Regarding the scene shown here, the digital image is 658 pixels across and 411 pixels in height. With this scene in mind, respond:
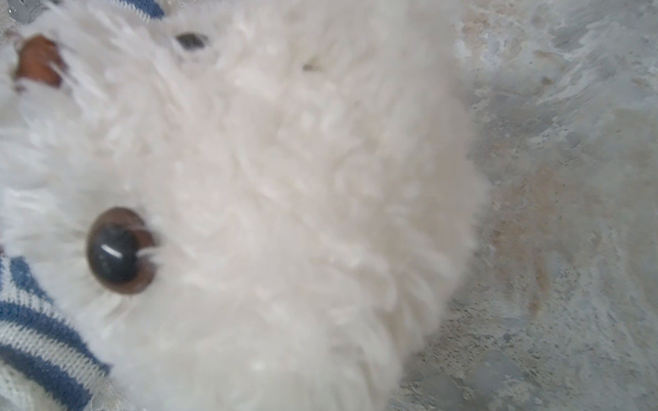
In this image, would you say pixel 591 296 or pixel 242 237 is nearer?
pixel 242 237

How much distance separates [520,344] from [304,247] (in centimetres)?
15.3

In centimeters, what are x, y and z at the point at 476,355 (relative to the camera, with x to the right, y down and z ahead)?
(6.4, 6.4, 18.1)

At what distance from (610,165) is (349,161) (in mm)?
191

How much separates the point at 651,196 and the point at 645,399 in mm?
84

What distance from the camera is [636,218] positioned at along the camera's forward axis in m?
0.20

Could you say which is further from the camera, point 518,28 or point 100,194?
point 518,28

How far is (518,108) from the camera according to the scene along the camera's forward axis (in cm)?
22.6

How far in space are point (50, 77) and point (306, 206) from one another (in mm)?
56

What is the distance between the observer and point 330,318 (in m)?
0.07

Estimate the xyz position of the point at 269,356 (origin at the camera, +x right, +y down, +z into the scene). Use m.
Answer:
(-0.011, 0.025, 0.065)

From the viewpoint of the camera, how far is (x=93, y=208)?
0.07m

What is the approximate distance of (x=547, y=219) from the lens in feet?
0.66

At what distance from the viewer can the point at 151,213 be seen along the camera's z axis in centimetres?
6.6

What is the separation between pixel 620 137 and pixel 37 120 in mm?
248

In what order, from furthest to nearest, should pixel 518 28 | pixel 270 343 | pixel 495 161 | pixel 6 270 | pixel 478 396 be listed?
pixel 518 28 > pixel 495 161 > pixel 478 396 > pixel 6 270 > pixel 270 343

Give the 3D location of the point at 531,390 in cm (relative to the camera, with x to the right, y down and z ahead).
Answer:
(8.4, 7.4, 17.5)

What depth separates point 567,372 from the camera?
17.7cm

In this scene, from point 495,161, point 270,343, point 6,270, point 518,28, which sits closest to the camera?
point 270,343

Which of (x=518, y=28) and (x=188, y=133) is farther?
(x=518, y=28)

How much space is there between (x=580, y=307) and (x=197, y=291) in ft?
0.59

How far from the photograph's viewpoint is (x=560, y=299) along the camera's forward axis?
18.8 centimetres

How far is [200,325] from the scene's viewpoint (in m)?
0.07
